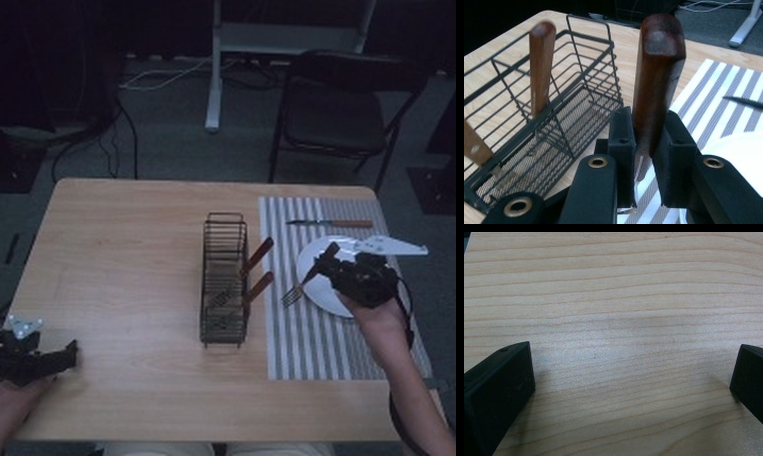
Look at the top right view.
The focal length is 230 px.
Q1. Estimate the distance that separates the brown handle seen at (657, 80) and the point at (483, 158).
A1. about 15.6 cm

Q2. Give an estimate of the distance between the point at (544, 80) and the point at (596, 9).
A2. about 159.3 cm

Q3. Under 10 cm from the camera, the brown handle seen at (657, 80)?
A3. yes

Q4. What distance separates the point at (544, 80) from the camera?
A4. about 17.4 cm

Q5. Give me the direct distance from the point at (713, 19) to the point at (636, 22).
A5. about 57.0 cm

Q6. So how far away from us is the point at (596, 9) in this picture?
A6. about 160.9 cm

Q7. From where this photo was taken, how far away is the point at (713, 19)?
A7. about 168.4 cm

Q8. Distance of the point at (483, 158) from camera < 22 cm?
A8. yes

